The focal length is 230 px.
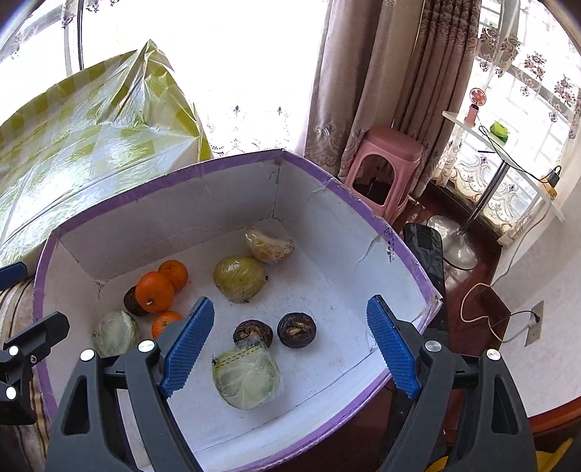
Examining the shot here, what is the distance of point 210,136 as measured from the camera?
0.899m

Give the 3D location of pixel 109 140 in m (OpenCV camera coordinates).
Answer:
(-0.313, -0.168, 0.280)

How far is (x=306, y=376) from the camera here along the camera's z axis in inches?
8.01

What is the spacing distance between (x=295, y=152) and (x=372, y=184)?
0.546 metres

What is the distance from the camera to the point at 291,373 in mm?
205

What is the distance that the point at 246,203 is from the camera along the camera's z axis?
29.9 centimetres

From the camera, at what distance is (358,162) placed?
105.0 centimetres

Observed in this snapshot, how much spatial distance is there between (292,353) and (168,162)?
25.5 cm

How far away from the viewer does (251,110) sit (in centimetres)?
91.2

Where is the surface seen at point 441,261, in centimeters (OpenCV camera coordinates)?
(82.2, 13.5, 104.5)

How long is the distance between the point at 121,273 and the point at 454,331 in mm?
1235

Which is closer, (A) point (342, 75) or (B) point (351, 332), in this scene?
(B) point (351, 332)

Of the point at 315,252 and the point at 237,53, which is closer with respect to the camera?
the point at 315,252

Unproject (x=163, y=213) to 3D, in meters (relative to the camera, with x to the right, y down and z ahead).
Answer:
(-0.146, -0.026, 0.235)

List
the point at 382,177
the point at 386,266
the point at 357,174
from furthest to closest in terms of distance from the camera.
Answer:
the point at 382,177 > the point at 357,174 > the point at 386,266

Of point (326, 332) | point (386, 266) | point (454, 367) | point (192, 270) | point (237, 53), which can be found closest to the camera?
point (454, 367)

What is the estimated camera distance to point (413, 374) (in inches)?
2.33

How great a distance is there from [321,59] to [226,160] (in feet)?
2.795

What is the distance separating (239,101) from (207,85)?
0.566ft

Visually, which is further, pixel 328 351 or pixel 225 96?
pixel 225 96

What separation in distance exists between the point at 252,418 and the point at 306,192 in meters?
0.257

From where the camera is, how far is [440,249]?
3.611 ft

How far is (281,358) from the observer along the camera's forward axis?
0.215m
